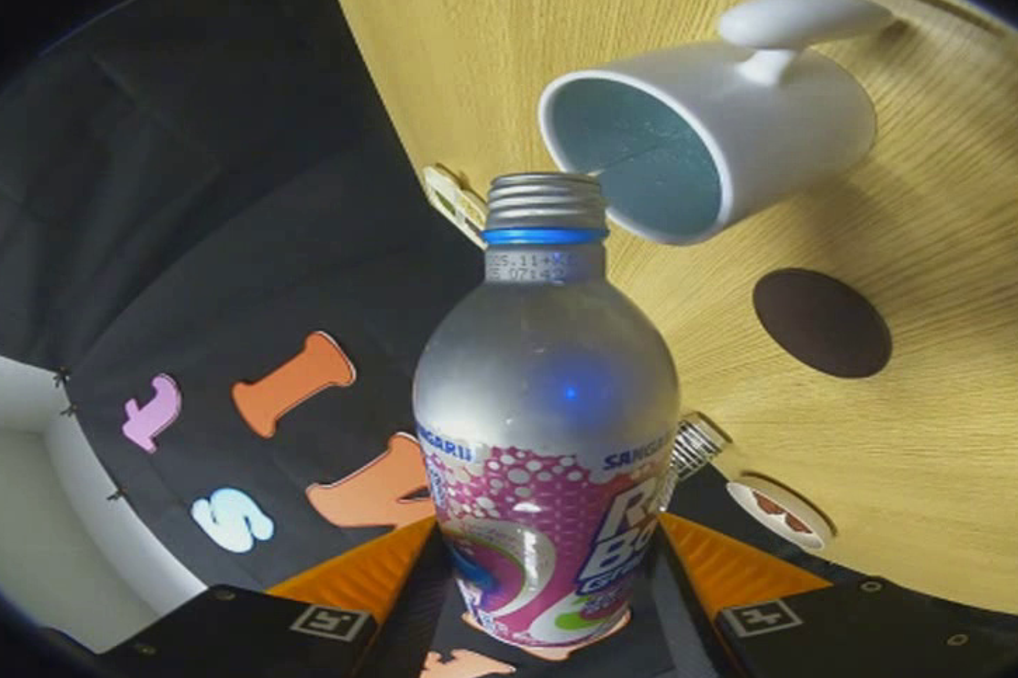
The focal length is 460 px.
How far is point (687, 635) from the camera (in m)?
0.079
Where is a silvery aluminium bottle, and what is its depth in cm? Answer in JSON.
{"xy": [549, 372], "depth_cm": 8.6}
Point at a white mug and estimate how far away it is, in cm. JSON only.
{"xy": [705, 127], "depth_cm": 7.7}
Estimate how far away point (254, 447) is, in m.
0.624
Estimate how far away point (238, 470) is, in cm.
62.1
